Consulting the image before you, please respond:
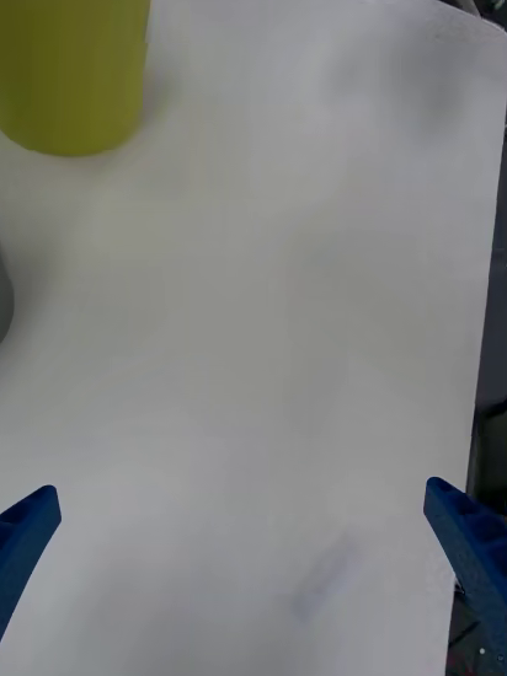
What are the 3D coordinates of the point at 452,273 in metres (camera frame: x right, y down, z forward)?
(0.218, -0.071, 0.535)

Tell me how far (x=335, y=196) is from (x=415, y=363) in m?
0.21

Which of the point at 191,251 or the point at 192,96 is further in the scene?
the point at 192,96

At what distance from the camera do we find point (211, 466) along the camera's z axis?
39.4 cm

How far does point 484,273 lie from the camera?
54.4 centimetres

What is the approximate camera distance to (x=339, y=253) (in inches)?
20.34

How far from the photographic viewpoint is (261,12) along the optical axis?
675mm

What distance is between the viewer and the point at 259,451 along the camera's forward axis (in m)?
0.41

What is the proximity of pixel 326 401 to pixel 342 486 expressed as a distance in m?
0.08

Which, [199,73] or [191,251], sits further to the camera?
[199,73]

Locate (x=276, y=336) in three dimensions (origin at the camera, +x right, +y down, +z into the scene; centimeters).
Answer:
(2.1, -0.1, 45.9)

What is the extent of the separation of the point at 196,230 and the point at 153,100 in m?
0.19

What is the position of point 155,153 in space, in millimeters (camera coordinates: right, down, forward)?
(-106, -201, 531)

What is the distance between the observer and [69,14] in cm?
37.8

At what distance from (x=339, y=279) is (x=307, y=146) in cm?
18.3

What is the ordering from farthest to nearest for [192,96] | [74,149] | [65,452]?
[192,96]
[74,149]
[65,452]

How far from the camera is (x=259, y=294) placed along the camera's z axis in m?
0.48

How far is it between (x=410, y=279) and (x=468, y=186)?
176 mm

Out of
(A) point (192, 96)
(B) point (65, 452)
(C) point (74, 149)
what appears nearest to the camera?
(B) point (65, 452)

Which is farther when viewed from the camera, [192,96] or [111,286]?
[192,96]

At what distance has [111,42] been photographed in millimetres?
419

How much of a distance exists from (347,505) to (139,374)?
0.687ft

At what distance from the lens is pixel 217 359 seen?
0.44m
